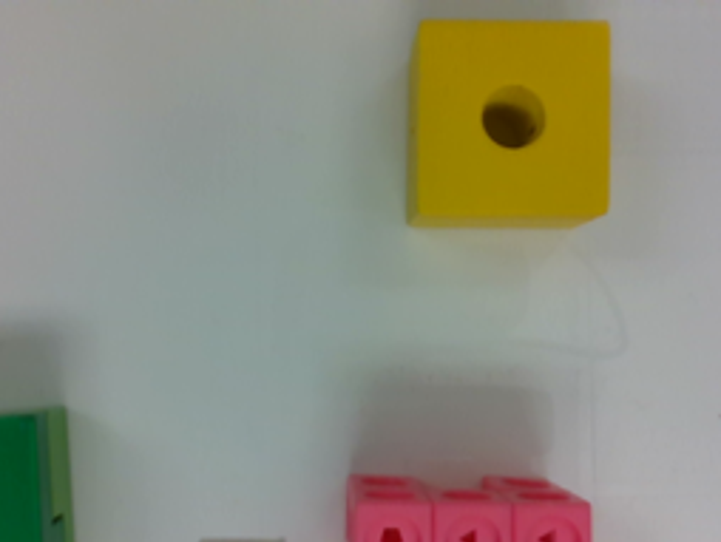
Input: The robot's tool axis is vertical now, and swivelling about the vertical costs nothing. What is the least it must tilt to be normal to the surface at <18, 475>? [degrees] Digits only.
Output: 2
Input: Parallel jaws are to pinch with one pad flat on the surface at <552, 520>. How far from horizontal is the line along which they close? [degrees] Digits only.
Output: 79
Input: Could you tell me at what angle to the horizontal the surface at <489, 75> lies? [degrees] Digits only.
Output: 5
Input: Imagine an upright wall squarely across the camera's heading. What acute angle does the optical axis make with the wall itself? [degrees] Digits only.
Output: 6
